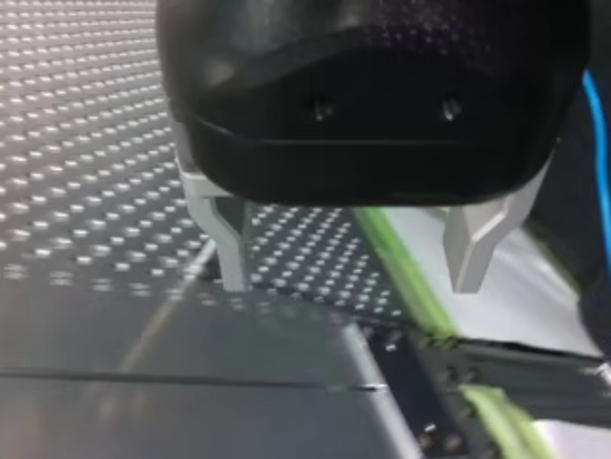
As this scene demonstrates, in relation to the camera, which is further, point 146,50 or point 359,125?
point 146,50

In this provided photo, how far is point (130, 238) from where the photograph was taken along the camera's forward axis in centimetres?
32.6

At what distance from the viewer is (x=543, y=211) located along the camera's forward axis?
0.950m

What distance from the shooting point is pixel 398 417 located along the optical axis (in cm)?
34.2

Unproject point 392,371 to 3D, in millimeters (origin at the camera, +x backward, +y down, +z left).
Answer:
(-371, 92, -56)

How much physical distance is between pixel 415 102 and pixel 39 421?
0.654ft

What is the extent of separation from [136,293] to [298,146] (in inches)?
9.12

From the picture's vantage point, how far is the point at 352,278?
1.453 ft

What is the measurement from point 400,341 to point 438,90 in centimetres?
34.5

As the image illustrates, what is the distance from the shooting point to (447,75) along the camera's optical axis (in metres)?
0.076

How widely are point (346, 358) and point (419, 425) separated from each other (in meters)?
0.058

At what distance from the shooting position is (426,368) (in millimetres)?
404

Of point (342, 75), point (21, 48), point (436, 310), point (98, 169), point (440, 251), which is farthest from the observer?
point (440, 251)

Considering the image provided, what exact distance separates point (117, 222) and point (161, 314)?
6.7 centimetres

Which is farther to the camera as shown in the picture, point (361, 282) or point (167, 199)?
point (361, 282)

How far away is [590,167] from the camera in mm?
882

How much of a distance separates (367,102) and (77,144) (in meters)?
0.325

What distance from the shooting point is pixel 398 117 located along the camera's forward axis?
81 millimetres

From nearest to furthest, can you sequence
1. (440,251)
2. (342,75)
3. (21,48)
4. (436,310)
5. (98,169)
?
1. (342,75)
2. (98,169)
3. (21,48)
4. (436,310)
5. (440,251)

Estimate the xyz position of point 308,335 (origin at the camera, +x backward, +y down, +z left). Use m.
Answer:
(-0.354, 0.065, -0.002)

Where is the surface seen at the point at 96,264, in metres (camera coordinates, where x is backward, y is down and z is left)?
(-0.296, 0.018, 0.106)

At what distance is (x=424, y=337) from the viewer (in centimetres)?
43.7
